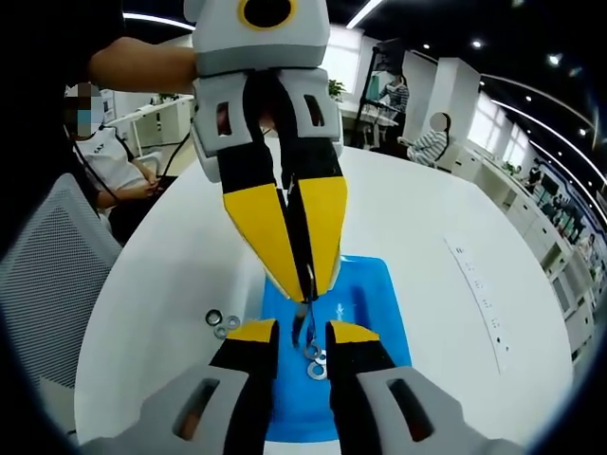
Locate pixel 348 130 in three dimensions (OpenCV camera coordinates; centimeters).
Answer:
(56.6, -131.0, 230.4)

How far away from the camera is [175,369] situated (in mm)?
129

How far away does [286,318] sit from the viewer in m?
0.194

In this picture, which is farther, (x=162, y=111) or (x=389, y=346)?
(x=162, y=111)

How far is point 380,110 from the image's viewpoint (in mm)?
1767

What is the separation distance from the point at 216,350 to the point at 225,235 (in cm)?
16.0

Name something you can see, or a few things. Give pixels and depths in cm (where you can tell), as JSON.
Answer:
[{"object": "container", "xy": [379, 303], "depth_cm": 18.5}, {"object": "grey mesh chair", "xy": [47, 275]}]

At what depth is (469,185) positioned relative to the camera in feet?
2.219

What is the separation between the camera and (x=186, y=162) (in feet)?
6.742

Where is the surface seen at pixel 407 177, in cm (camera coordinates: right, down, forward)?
(31.3, -16.6, 53.9)

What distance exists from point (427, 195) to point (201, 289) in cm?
55.2

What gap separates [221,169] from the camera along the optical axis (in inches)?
2.92

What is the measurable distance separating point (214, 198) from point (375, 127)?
2101 millimetres

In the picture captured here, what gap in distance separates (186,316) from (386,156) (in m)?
0.736

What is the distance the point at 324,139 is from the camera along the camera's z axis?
0.283 feet

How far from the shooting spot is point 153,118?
2325 mm

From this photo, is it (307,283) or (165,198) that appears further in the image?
(165,198)
